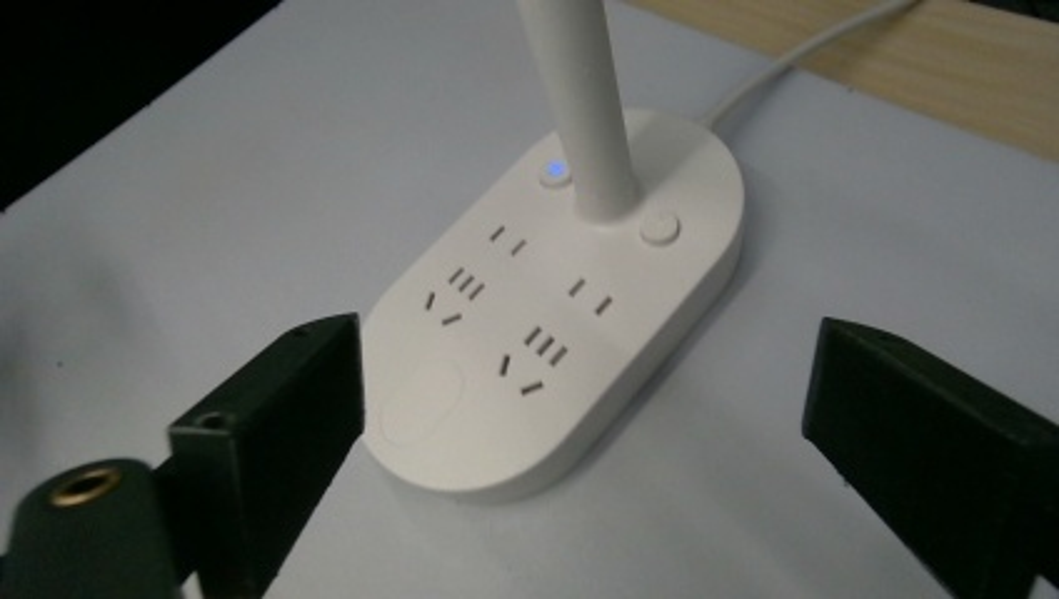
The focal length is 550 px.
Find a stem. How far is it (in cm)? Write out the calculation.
Position in the image: (588, 101)
Edges: (554, 113), (620, 99)
Size in pixels = √((620 − 554)² + (113 − 99)²) = 67 px
True size ≈ 2.1 cm
Distance from the camera = focal length × true size / size in pixels = 550 × 2.1 / 67 = 17.2 cm
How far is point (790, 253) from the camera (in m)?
0.215
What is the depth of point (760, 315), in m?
0.206
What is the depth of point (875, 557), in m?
0.161
